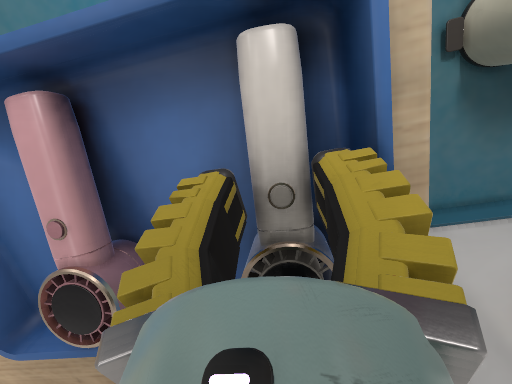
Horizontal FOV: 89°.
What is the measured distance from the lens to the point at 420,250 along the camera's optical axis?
6.2 centimetres

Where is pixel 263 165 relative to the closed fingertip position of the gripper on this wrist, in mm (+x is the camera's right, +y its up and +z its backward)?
(-6, 17, -9)

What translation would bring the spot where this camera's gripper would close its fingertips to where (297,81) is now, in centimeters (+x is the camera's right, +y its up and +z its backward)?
(1.0, 5.5, -0.2)

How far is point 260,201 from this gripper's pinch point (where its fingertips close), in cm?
1.5

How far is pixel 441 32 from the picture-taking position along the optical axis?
0.871 m

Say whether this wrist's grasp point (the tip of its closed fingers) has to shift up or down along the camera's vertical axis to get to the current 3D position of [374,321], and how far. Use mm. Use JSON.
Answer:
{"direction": "down", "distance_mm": 16}

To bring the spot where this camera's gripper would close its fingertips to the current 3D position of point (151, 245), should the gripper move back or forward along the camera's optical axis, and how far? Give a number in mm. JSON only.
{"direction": "back", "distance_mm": 32}

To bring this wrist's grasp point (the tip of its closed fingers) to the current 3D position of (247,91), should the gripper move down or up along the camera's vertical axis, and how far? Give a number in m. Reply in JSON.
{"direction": "up", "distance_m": 0.051}

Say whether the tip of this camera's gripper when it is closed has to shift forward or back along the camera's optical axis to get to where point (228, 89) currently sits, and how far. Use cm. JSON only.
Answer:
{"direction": "forward", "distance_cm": 3.6}

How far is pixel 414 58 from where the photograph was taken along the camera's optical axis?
0.141 m

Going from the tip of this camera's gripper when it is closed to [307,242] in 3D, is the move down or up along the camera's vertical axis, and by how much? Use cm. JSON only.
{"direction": "down", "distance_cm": 2.2}

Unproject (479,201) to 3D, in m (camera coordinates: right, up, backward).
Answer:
(0.909, -0.039, -1.058)

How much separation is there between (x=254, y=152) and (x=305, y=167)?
26 millimetres

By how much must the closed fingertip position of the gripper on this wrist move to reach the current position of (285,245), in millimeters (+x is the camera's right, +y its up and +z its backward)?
(5, -22, -10)

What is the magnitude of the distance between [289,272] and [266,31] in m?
0.113

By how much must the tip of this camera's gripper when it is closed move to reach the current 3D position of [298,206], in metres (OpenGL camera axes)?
(0.012, -0.003, -0.011)

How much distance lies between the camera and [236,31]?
0.142m

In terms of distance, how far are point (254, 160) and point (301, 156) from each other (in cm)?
2.3

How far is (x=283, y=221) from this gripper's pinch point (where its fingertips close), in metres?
0.017

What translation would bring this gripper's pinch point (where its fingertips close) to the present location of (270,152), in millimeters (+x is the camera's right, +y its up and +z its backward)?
(-3, 23, -7)
